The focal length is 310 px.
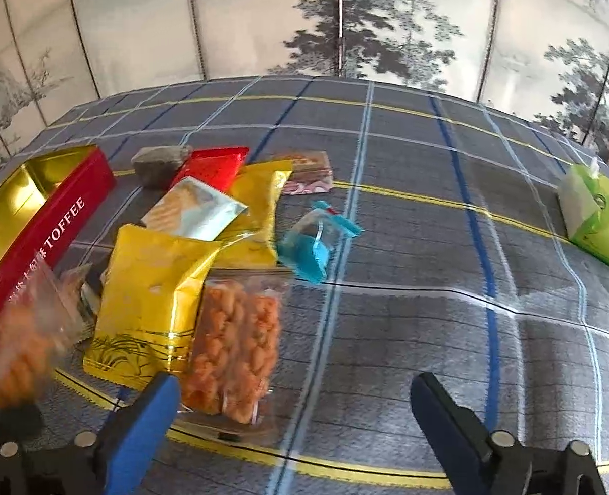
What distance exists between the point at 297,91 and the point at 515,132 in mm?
362

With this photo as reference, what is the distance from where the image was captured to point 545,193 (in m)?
0.280

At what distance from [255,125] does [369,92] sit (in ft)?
0.702

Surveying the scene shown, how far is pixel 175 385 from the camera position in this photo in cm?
9.8

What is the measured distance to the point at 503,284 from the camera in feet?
0.612

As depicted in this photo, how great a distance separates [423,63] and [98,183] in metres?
0.980

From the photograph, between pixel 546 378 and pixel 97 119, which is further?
pixel 97 119

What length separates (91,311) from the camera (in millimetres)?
170

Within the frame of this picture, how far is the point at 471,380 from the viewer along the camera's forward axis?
14.1 cm

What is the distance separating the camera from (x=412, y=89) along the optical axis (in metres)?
0.484

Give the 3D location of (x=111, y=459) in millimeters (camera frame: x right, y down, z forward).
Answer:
(-49, 52, 52)

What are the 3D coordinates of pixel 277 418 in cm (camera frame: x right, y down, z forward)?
(-1.3, 8.0, 13.0)

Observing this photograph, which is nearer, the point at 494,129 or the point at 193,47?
the point at 494,129

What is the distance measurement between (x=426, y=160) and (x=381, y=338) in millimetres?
218

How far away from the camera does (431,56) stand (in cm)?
79.8

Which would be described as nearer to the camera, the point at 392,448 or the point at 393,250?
the point at 392,448

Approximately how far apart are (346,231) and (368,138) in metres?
0.179

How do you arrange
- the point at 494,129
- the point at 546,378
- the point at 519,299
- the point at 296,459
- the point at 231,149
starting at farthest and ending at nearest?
the point at 494,129
the point at 231,149
the point at 519,299
the point at 546,378
the point at 296,459

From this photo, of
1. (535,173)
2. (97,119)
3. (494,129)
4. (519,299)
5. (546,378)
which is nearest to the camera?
(546,378)

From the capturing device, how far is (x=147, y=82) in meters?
0.985

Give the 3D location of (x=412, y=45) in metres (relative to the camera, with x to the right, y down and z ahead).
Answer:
(0.340, -0.649, 0.783)

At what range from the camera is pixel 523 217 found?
9.64 inches

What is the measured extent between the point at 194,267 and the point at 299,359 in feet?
0.245
